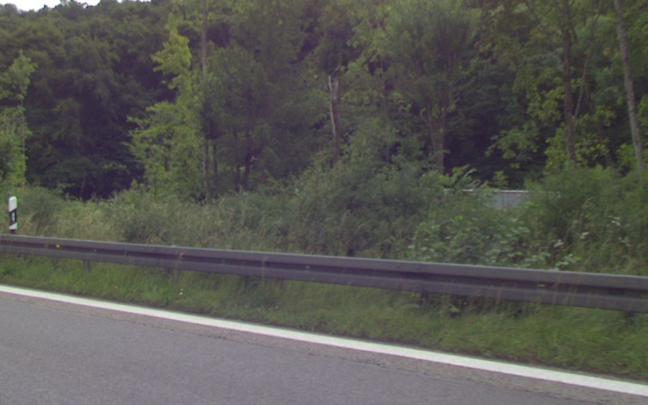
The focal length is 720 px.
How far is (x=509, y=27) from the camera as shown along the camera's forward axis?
39714 mm

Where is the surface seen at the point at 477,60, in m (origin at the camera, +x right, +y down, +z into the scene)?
(5.54, -5.03, 27.00)

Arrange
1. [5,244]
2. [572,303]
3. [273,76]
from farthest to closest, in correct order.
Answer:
[273,76] → [5,244] → [572,303]

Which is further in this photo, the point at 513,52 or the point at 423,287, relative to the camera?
the point at 513,52

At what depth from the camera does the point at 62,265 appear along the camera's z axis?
11.7 meters

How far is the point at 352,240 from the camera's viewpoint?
10604 millimetres

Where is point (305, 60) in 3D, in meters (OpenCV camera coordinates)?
(-0.79, -5.63, 29.42)

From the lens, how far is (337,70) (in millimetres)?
26476

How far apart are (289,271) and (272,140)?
18.1 m

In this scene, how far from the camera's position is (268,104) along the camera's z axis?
27761 millimetres

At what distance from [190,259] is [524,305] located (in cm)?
425

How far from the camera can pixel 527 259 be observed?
8305 mm

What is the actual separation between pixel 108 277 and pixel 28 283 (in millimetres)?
1685

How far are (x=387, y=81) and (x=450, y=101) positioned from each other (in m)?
3.25

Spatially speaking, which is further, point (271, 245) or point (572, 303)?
point (271, 245)

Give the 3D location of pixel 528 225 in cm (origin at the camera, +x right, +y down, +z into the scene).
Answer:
(265, 28, 985)

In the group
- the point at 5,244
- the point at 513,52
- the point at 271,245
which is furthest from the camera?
the point at 513,52

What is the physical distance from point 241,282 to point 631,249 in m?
4.85

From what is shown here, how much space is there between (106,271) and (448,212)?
16.8 feet

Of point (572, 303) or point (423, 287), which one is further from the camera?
point (423, 287)

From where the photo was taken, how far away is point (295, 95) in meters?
26.9

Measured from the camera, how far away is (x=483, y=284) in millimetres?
7199

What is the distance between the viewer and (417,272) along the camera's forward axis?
757 cm
